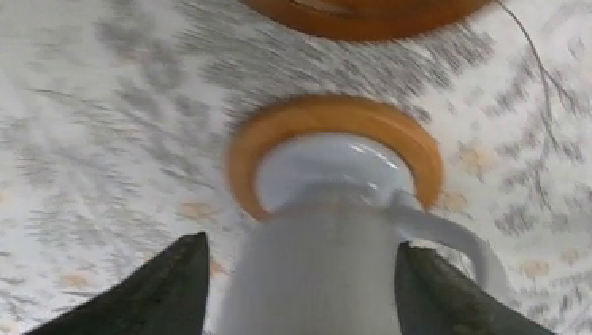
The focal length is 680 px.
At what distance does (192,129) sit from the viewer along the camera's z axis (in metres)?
0.278

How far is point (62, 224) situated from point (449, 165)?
0.192m

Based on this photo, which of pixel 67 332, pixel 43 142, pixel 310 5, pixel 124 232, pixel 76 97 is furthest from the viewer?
pixel 124 232

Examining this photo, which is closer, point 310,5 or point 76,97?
point 310,5

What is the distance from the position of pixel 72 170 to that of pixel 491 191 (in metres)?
0.184

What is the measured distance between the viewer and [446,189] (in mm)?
291

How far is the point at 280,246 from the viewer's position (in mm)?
234

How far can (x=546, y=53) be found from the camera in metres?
0.231

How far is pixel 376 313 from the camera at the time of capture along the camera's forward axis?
202mm

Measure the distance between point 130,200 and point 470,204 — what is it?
0.155m

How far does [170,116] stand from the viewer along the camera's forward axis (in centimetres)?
27.4

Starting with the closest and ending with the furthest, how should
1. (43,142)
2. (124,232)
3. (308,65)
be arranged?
1. (308,65)
2. (43,142)
3. (124,232)

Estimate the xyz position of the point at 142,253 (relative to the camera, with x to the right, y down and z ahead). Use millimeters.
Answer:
(-80, 44, 355)

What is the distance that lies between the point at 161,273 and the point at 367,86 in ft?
0.486

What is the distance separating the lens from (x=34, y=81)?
0.873 ft

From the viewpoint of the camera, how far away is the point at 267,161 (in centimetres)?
27.4

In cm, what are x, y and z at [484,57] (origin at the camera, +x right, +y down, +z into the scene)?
(6.5, -3.8, 23.5)

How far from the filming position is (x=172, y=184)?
30.8cm

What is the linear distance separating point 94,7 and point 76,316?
0.161m

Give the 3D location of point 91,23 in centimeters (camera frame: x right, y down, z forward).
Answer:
(-7.1, -5.0, 24.1)

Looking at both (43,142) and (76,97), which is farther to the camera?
(43,142)

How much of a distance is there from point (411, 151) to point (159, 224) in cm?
13.5

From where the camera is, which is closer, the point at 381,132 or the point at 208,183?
the point at 381,132
